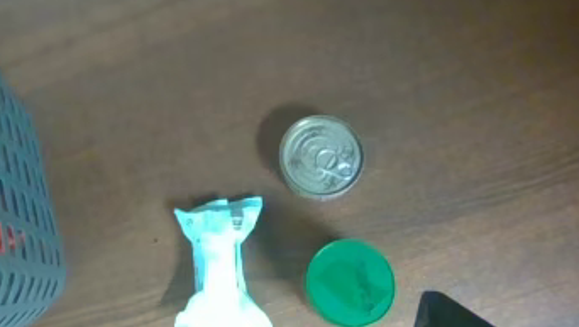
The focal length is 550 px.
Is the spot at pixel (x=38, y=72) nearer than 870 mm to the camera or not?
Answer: Yes
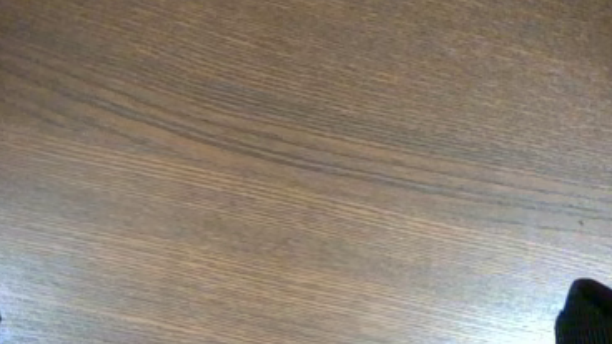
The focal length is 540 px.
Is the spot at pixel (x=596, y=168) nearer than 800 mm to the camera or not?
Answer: Yes
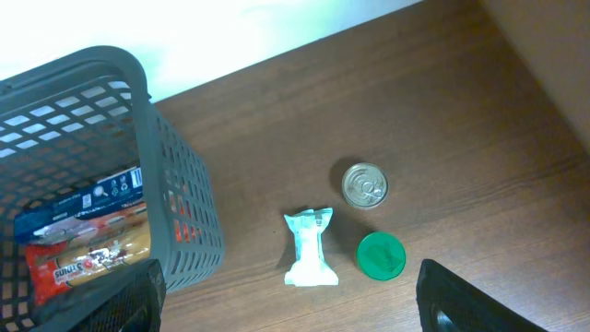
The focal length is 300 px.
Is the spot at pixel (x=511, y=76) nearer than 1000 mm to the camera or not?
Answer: Yes
